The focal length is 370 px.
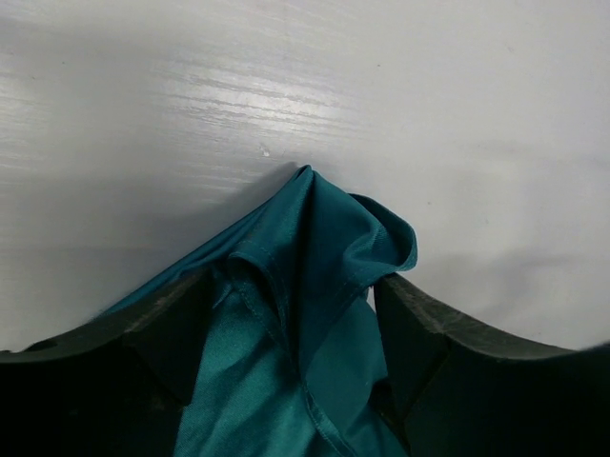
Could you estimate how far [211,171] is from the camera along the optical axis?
15.1 centimetres

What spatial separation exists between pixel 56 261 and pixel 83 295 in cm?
1.7

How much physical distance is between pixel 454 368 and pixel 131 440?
7.0cm

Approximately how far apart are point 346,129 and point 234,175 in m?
0.058

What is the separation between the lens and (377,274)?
133 mm

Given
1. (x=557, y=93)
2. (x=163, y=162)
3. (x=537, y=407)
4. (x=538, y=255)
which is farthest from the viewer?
(x=538, y=255)

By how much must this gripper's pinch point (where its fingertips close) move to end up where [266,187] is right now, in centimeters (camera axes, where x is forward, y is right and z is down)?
(1.6, -1.2, -3.7)

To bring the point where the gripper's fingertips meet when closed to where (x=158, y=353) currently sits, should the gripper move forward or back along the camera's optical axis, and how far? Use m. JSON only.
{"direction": "back", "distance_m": 0.055}

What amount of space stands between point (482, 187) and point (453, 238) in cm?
3.8

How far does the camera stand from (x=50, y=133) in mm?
121

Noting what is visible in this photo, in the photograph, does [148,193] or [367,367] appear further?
[367,367]

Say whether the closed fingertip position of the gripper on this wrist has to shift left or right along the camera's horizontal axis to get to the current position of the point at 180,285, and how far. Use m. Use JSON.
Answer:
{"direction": "left", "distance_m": 0.035}

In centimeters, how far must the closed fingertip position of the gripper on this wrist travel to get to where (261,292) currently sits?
1.7

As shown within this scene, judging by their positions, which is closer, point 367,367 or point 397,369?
point 397,369

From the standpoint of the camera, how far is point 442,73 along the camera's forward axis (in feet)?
0.636

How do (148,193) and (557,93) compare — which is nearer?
(148,193)

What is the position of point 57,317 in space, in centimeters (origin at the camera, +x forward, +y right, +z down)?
(14.0, -9.5, 3.2)

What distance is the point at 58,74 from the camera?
0.117 meters

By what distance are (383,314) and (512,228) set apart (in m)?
0.192

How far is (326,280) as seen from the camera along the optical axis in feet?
0.489

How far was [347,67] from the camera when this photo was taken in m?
0.165

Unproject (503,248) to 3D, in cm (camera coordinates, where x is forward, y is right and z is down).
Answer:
(27.8, 14.7, 1.1)

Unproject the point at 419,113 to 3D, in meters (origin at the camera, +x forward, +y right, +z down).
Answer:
(0.195, 0.059, -0.063)

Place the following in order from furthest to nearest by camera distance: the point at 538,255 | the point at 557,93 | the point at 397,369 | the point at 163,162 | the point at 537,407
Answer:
the point at 538,255, the point at 557,93, the point at 163,162, the point at 397,369, the point at 537,407

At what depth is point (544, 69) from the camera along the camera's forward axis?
0.233 meters

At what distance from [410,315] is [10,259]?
133mm

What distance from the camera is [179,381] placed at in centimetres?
11.0
